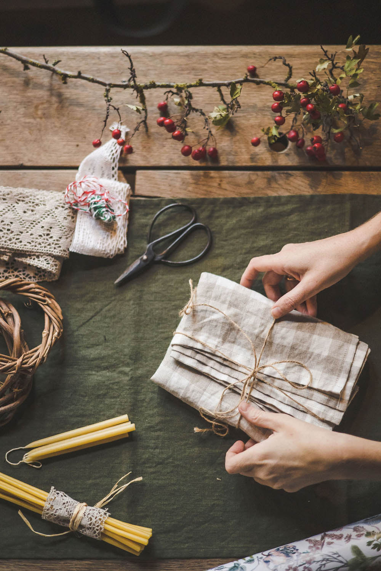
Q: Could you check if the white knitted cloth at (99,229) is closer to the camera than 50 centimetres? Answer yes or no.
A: no
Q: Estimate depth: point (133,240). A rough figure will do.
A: roughly 81 centimetres
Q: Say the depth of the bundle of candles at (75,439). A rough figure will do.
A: roughly 76 centimetres
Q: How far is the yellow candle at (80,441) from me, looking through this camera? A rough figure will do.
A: roughly 75 centimetres
